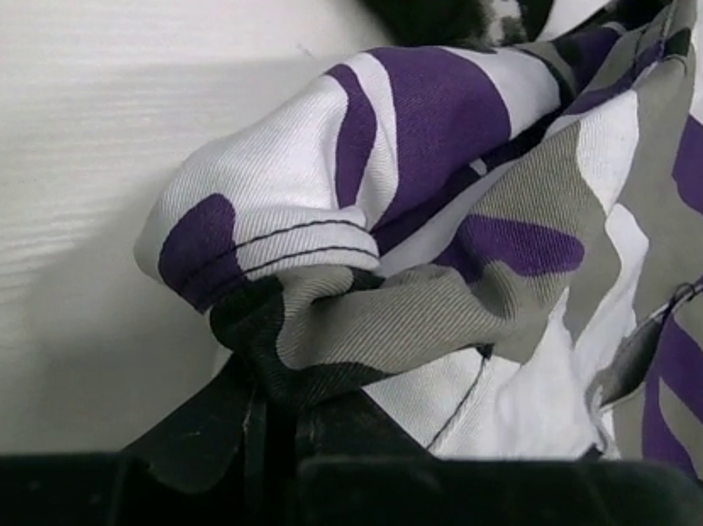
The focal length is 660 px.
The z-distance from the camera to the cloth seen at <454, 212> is 0.143 meters.
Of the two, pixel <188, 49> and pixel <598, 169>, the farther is pixel <188, 49>.
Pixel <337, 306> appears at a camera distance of 0.106 meters.
